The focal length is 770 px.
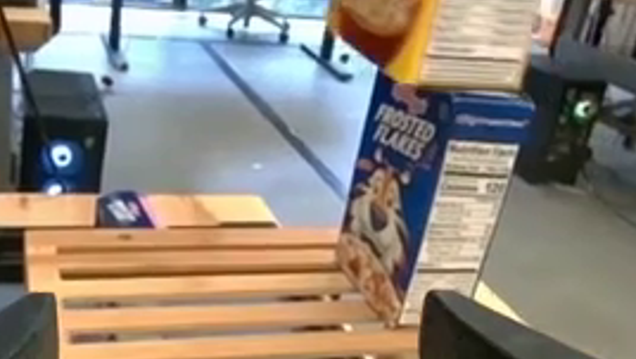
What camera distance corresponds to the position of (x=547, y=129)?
3.561m

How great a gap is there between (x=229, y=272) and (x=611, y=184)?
12.228 feet

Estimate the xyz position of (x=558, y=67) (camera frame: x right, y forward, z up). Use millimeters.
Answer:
(1015, 3576, 478)

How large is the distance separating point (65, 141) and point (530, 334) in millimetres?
2118

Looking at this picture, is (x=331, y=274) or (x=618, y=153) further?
(x=618, y=153)

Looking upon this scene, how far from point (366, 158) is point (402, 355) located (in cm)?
10.6

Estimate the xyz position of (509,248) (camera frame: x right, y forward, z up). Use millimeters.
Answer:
(687, 3012, -257)

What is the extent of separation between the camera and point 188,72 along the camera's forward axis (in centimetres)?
418.6

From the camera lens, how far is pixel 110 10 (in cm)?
455.9

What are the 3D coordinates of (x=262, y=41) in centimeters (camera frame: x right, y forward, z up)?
(-37.8, 505.2, 88.8)

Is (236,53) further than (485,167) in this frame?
Yes

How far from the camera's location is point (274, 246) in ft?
1.480

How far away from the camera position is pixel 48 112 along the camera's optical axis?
2.050m

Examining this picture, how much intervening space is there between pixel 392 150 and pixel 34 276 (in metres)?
0.191

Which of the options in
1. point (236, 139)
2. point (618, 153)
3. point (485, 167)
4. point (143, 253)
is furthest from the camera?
point (618, 153)

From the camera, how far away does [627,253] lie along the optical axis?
316.5 cm

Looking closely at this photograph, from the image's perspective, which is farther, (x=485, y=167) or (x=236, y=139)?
(x=236, y=139)

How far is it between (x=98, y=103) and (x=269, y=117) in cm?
158.8

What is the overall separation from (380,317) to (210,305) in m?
0.086

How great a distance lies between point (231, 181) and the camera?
2.944 m

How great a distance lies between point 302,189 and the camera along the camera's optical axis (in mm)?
3009

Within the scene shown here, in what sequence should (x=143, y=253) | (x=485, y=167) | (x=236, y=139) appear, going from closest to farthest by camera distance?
(x=485, y=167) < (x=143, y=253) < (x=236, y=139)

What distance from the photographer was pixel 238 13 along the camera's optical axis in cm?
499.5
